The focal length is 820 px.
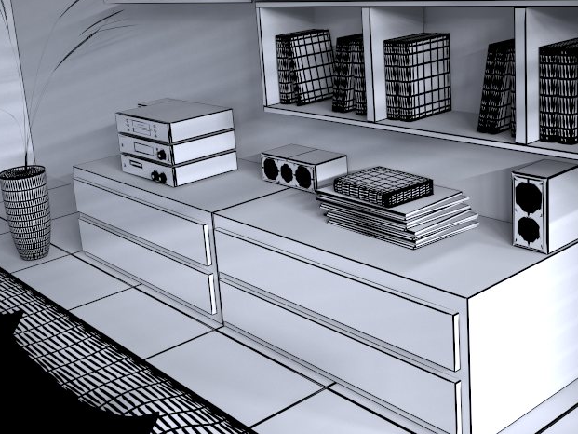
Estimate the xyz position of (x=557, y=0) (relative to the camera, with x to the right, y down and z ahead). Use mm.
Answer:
(672, -541, 2051)

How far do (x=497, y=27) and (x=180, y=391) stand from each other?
1.53m

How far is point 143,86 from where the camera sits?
4230 millimetres

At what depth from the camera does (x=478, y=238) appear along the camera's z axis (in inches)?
102

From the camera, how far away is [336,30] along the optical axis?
3039 millimetres

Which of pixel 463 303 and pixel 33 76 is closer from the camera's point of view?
pixel 463 303

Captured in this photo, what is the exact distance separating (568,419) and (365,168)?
1143 millimetres

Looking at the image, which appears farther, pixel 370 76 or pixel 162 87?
pixel 162 87

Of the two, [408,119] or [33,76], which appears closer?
[408,119]

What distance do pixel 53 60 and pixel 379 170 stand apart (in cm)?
292

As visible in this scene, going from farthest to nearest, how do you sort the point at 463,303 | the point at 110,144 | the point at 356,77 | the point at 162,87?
the point at 110,144, the point at 162,87, the point at 356,77, the point at 463,303

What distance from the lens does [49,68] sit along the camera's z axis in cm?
505

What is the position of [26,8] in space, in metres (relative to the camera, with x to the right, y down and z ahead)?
(-1.69, -1.33, 5.10)

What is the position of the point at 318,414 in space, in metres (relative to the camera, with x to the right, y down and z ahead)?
(0.09, 0.59, 2.54)

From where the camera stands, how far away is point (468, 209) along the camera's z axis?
8.80 feet

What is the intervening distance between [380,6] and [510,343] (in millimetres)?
1053

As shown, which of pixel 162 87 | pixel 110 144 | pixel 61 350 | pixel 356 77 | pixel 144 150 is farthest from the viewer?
pixel 110 144

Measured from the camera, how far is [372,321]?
2.46 meters

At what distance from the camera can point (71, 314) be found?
2.02 metres

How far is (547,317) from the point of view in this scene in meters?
2.47

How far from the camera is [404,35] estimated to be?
2659mm

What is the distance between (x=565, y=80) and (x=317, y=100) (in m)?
1.06

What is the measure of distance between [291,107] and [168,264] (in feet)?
2.75
